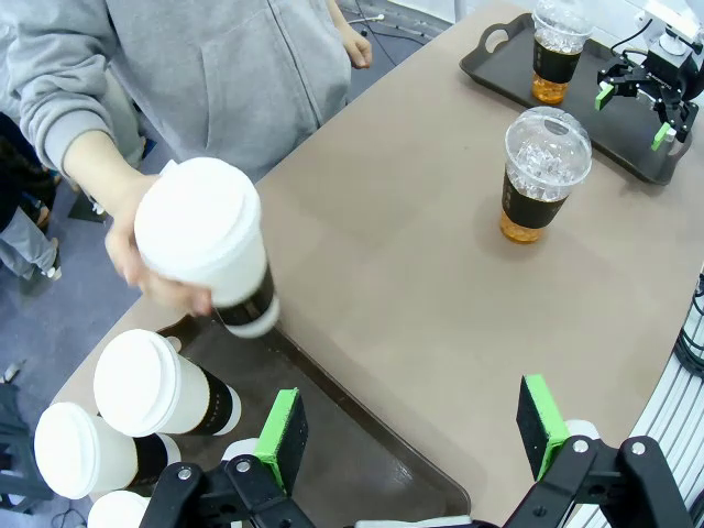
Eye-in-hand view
Operator: So how far away from us is point (31, 334) in this picture?
Robot: 1611 millimeters
Operator: ok so point (350, 130) and point (212, 397), which one is further away from the camera in this shot
Robot: point (350, 130)
Operator: Could you check if point (140, 125) is closer to the camera than 3000 millimeters?
Robot: yep
Operator: Which is more close to camera, point (586, 189) or point (451, 70)?
Robot: point (586, 189)
Operator: In this picture, how far from the camera is point (576, 154)?
Robot: 327 millimeters
